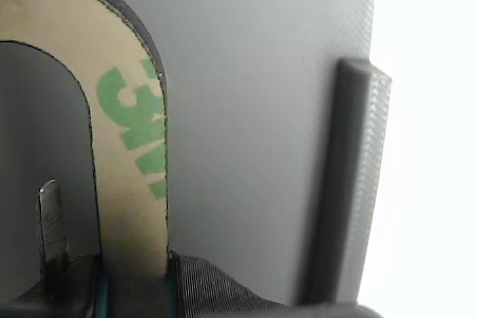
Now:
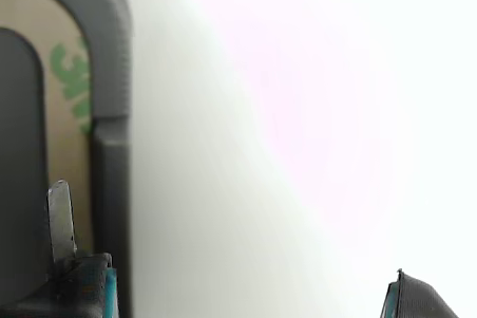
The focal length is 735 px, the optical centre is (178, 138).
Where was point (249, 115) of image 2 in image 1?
[428, 84]
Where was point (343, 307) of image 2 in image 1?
out of view
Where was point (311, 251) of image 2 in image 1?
[463, 219]
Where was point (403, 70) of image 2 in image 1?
out of view
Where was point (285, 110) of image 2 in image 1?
[458, 83]
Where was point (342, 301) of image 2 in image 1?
out of view
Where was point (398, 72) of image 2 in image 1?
out of view
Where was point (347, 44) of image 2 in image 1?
out of view
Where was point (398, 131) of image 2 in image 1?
out of view
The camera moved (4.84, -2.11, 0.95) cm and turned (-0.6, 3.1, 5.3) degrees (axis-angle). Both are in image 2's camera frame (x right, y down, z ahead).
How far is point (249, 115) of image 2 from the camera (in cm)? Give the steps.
In image 1: (428, 84)
Lens distortion: too large to triangulate
Depth by eye ≈ 23.1 cm
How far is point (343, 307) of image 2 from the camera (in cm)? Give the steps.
In image 1: out of view, so can't triangulate
Depth by eye ≈ 25.5 cm
